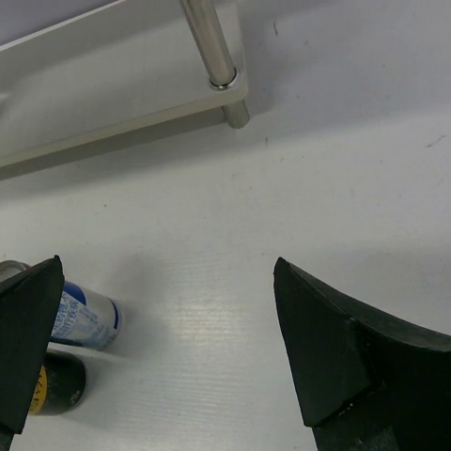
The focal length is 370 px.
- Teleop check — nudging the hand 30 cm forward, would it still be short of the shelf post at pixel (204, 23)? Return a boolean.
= false
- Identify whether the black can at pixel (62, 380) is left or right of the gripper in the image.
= left
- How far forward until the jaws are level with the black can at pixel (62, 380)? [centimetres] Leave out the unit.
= 2.1
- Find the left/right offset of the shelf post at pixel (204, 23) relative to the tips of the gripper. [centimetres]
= 2.3 to the right
